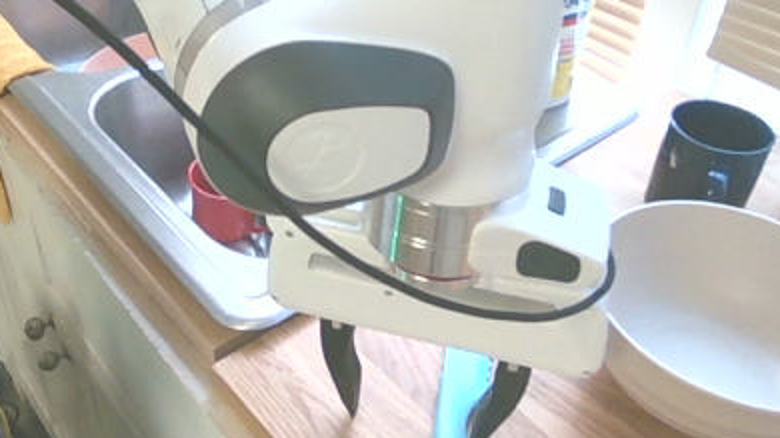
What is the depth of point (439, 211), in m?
0.38
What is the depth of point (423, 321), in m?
0.46
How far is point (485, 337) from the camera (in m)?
0.45
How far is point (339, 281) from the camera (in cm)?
46.2
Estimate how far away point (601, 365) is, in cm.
42.8
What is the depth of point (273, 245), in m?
0.47
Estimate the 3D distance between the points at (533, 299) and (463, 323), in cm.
4.3
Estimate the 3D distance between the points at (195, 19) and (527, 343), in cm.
25.4
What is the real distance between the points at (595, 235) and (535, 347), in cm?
8.1
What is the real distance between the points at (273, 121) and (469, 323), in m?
0.21
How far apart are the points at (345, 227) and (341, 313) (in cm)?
6.5
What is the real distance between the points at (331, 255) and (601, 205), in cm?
14.9
